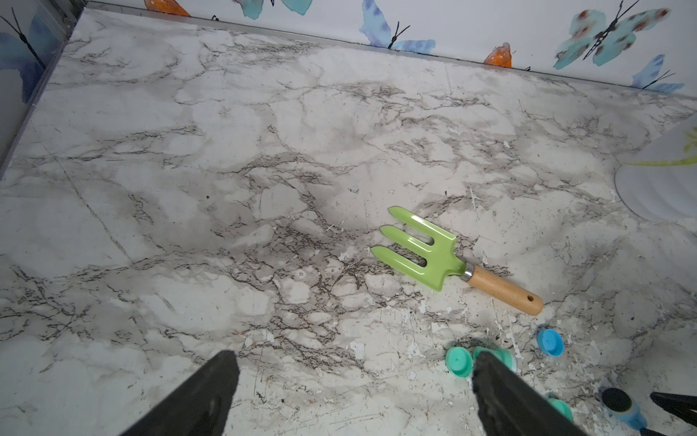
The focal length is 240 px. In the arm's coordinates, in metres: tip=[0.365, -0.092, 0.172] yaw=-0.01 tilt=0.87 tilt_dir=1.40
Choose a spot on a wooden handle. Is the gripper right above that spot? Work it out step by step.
Wooden handle: pixel (485, 280)
Going straight down, the gripper lands at: (322, 341)
Offset right in the image ~ 0.172 m
Offset up in the image ~ 0.056 m
Image right, in the arm's axes = (cos(yaw), sin(yaw)) = (cos(-0.01), sin(-0.01)) = (1.000, -0.010)
Image up, in the arm's axes = (-sin(yaw), cos(yaw)) = (0.010, 1.000)
Move = offset right * image right + offset up * image up = 0.172 * (1.000, -0.010) + 0.056 * (0.010, 1.000) = (0.173, 0.054) m
Target = tip + move = (0.365, -0.092) + (0.173, 0.054) = (0.538, -0.038) m
Length of the move = sqrt(0.173**2 + 0.054**2) = 0.181 m
Lined up (within 0.02 m)? 0.181 >= 0.02, so no
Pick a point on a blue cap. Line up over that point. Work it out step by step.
Blue cap: pixel (550, 341)
Going straight down, the gripper lands at: (322, 341)
Offset right in the image ~ 0.258 m
Offset up in the image ~ -0.003 m
Image right, in the arm's axes = (cos(yaw), sin(yaw)) = (cos(-0.01), sin(-0.01)) = (1.000, -0.010)
Image up, in the arm's axes = (-sin(yaw), cos(yaw)) = (0.010, 1.000)
Move = offset right * image right + offset up * image up = 0.258 * (1.000, -0.010) + (-0.003) * (0.010, 1.000) = (0.258, -0.006) m
Target = tip + move = (0.365, -0.092) + (0.258, -0.006) = (0.623, -0.098) m
Length of the move = sqrt(0.258**2 + (-0.006)**2) = 0.258 m
Lined up before the move (within 0.02 m)? 0.258 >= 0.02, so no
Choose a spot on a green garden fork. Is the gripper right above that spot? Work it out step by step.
Green garden fork: pixel (444, 264)
Going straight down, the gripper lands at: (322, 341)
Offset right in the image ~ 0.135 m
Offset up in the image ~ 0.074 m
Image right, in the arm's axes = (cos(yaw), sin(yaw)) = (cos(-0.01), sin(-0.01)) = (1.000, -0.010)
Image up, in the arm's axes = (-sin(yaw), cos(yaw)) = (0.010, 1.000)
Move = offset right * image right + offset up * image up = 0.135 * (1.000, -0.010) + 0.074 * (0.010, 1.000) = (0.136, 0.073) m
Target = tip + move = (0.365, -0.092) + (0.136, 0.073) = (0.501, -0.019) m
Length of the move = sqrt(0.136**2 + 0.073**2) = 0.154 m
Lined up (within 0.02 m)? 0.154 >= 0.02, so no
